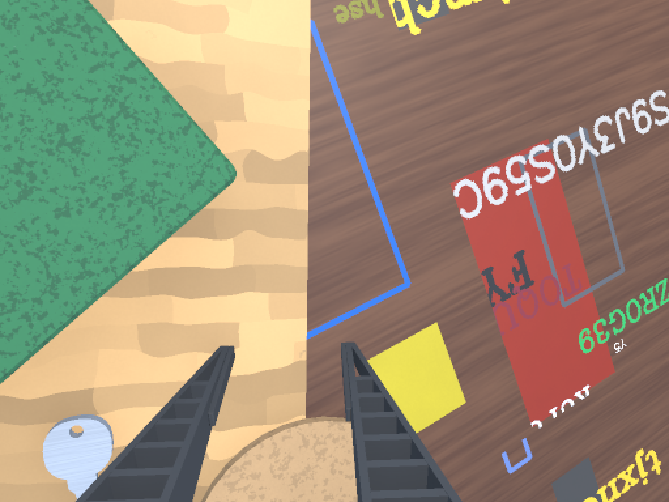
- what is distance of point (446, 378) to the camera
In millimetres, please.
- 192 millimetres
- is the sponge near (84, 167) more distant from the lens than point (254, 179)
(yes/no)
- No
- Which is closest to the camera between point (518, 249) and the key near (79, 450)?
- The key near (79, 450)
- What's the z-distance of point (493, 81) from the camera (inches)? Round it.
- 7 inches
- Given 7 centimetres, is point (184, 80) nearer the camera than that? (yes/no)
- No
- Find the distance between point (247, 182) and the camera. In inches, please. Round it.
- 6 inches
